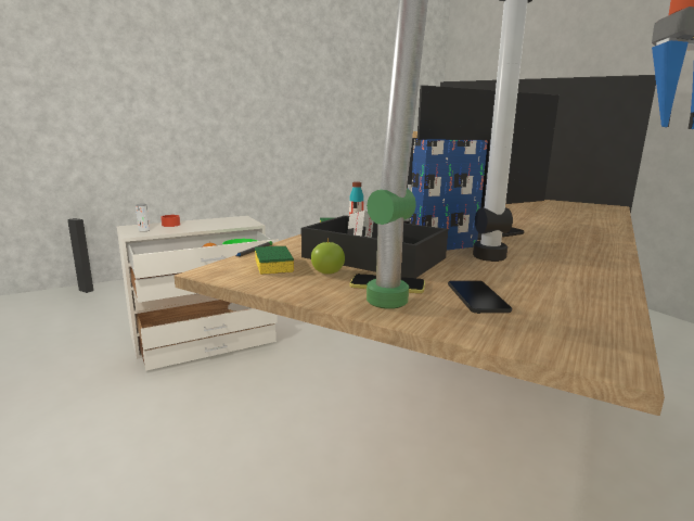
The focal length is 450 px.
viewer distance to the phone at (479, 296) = 0.85 m
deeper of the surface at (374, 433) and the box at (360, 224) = The surface at (374, 433)
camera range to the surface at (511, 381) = 2.13 m
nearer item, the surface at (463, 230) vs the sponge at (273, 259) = The sponge at (273, 259)
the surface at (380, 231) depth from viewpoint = 0.79 m
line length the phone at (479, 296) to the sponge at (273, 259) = 0.43 m
